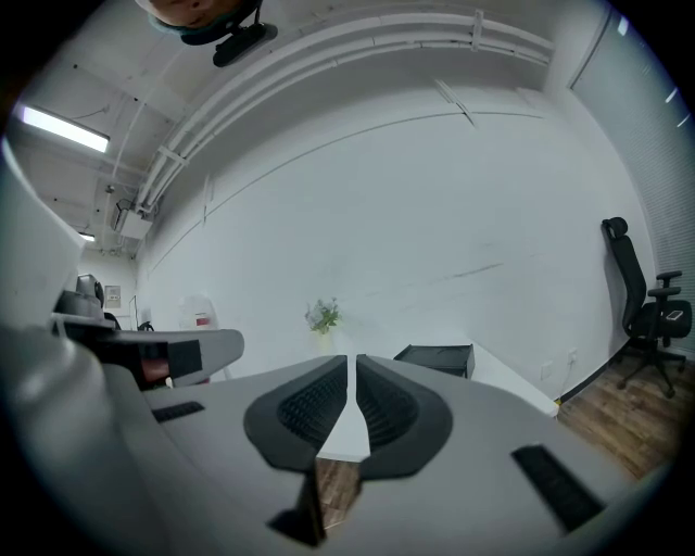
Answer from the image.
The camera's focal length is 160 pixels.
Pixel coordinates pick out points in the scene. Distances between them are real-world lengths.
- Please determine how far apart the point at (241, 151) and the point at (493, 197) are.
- About 212.4 centimeters apart.
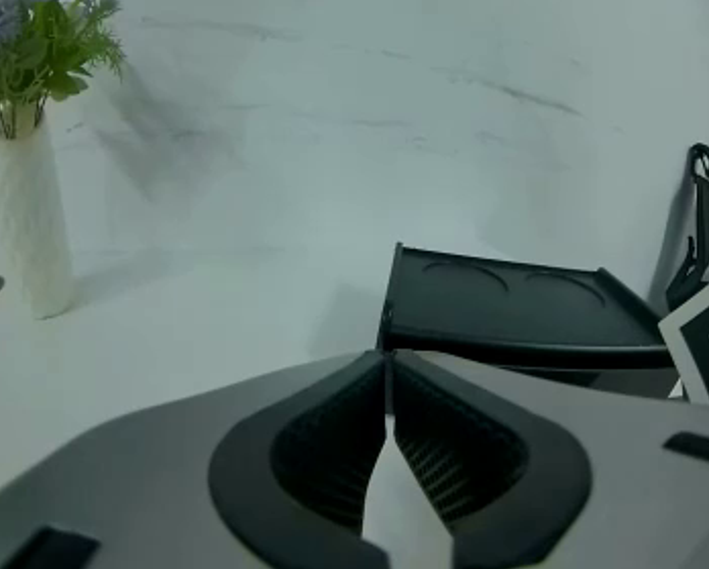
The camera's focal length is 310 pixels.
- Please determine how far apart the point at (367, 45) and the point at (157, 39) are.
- About 27.8 centimeters apart.
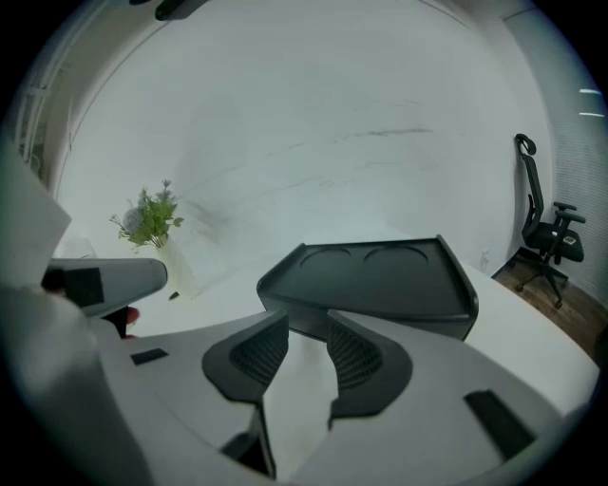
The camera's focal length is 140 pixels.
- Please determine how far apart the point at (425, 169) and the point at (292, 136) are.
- About 46.9 centimeters apart.
